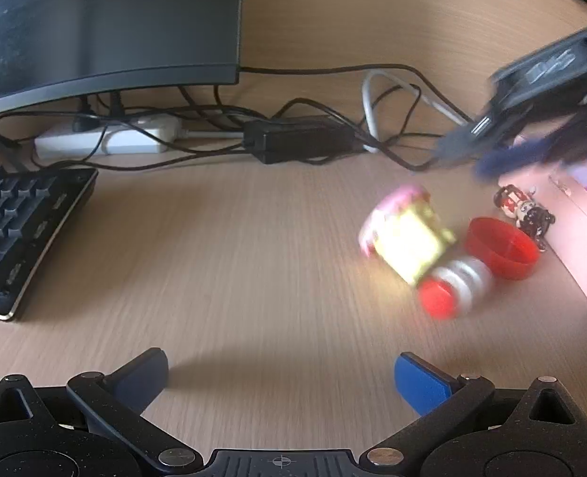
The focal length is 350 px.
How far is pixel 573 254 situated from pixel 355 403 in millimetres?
237

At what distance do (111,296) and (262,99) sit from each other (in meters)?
0.305

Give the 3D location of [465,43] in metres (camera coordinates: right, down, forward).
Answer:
(0.211, -0.242, 0.347)

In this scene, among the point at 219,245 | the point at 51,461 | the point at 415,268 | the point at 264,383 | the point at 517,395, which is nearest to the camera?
the point at 51,461

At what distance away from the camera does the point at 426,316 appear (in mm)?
183

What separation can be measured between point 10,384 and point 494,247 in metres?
0.301

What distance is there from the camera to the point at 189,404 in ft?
0.425

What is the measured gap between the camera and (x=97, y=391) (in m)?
0.075

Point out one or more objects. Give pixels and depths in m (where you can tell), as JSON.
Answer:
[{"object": "red cup", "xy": [502, 248]}, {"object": "curved monitor", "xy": [67, 28], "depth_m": 0.218}, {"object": "black adapter", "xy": [298, 139], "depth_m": 0.338}, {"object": "power strip", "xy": [108, 141], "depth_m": 0.339}]

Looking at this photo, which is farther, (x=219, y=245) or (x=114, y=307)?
(x=219, y=245)

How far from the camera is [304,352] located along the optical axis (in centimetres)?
15.8

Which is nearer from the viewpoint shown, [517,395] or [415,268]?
[517,395]

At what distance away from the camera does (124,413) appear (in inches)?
2.71

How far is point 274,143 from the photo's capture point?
0.329 m

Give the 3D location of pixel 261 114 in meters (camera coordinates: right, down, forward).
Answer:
(-0.033, -0.135, 0.366)

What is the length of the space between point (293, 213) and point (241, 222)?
4.0 cm

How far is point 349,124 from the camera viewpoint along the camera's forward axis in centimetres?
33.2

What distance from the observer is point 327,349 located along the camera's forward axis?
0.527 ft
